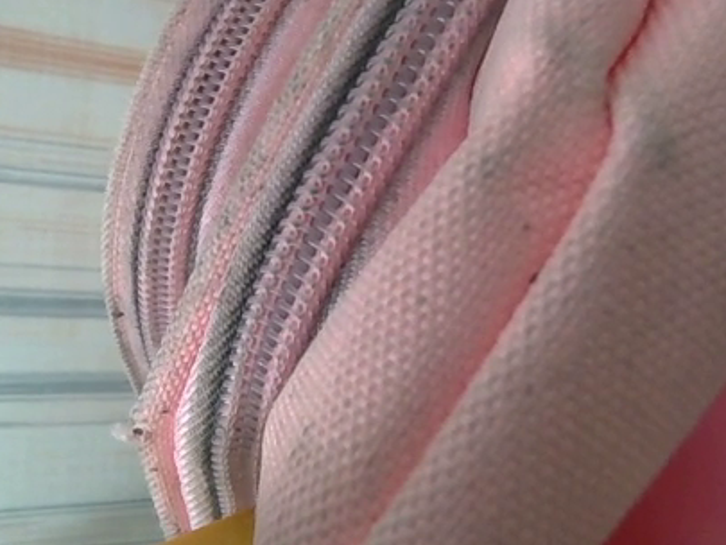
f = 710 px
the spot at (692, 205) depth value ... 6 cm
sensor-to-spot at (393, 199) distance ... 7 cm
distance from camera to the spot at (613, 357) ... 6 cm
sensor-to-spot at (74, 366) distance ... 63 cm
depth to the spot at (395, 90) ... 7 cm
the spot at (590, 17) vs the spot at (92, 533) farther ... the spot at (92, 533)
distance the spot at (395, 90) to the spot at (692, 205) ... 3 cm
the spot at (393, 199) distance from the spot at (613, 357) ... 3 cm
